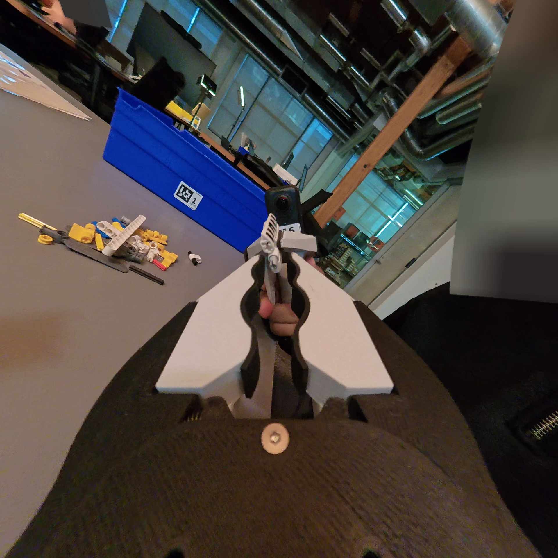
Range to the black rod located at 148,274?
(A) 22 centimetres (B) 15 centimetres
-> A
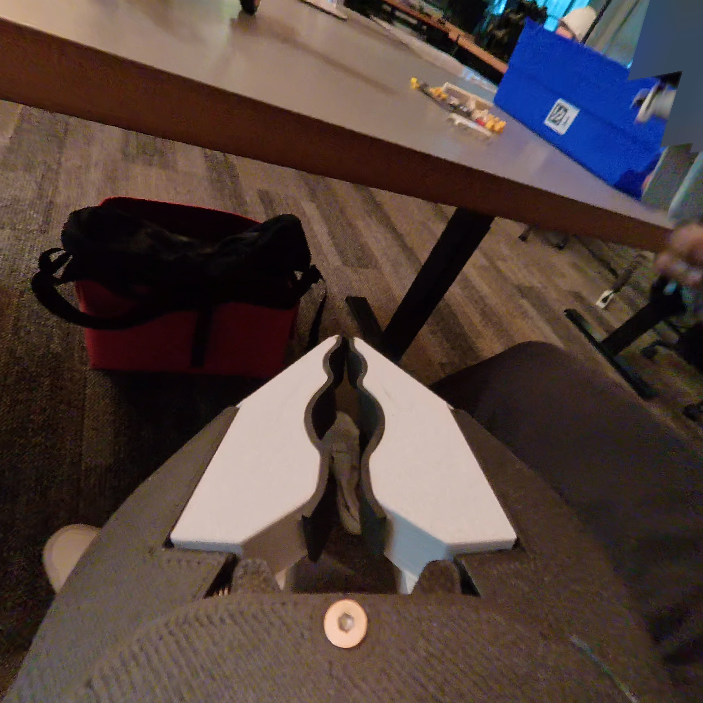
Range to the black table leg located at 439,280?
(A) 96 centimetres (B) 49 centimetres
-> A
